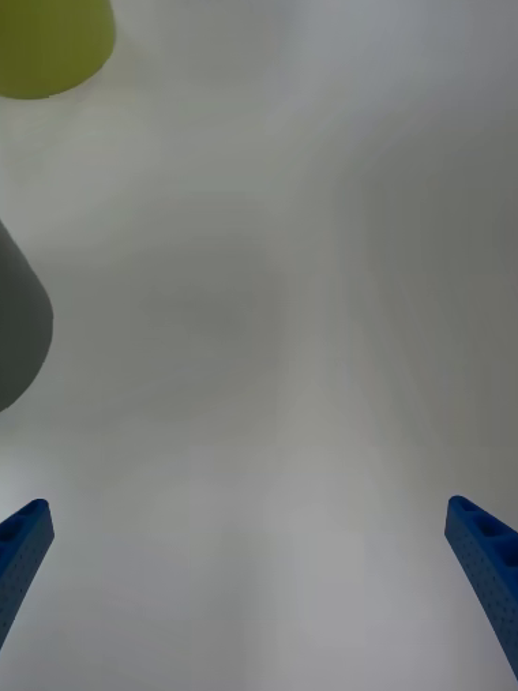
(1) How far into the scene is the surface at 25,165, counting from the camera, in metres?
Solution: 0.500 meters
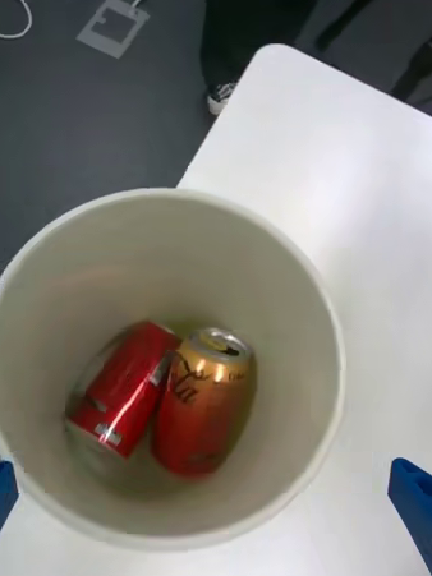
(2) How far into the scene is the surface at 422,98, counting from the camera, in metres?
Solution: 1.786 meters
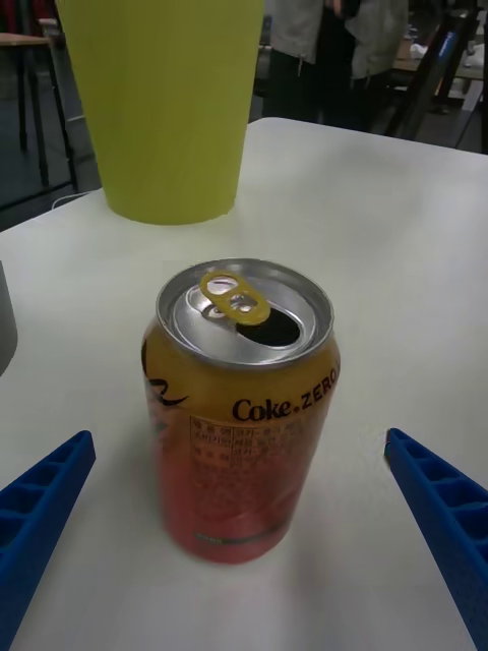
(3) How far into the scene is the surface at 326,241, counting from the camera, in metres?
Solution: 0.429 meters
